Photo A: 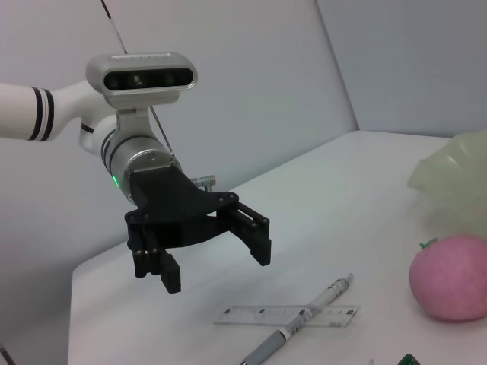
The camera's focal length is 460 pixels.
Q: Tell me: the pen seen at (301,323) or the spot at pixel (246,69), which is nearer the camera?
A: the pen seen at (301,323)
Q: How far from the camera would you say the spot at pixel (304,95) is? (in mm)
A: 883 mm
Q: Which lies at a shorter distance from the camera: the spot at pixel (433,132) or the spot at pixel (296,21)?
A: the spot at pixel (433,132)
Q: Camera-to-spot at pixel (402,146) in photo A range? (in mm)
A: 739 mm
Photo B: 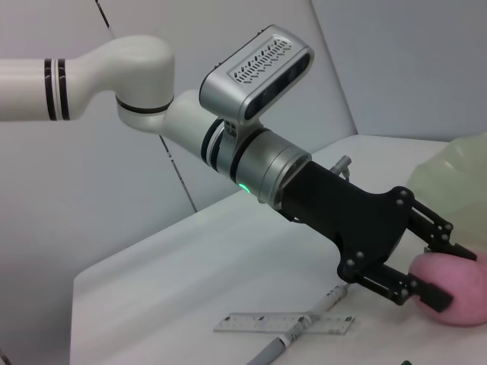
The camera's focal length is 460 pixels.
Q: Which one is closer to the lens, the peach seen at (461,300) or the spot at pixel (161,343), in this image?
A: the peach seen at (461,300)
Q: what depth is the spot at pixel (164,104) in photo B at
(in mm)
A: 414 mm
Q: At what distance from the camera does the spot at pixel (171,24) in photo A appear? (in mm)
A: 793 mm
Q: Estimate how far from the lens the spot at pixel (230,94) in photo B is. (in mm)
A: 304 mm
